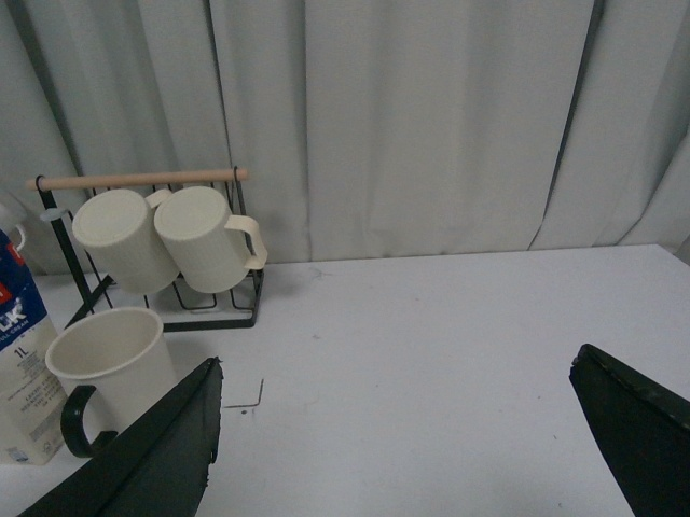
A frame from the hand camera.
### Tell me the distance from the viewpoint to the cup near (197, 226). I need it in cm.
roughly 42.1cm

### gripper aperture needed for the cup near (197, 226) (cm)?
roughly 8.2cm

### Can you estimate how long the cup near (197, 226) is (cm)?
roughly 11.6cm

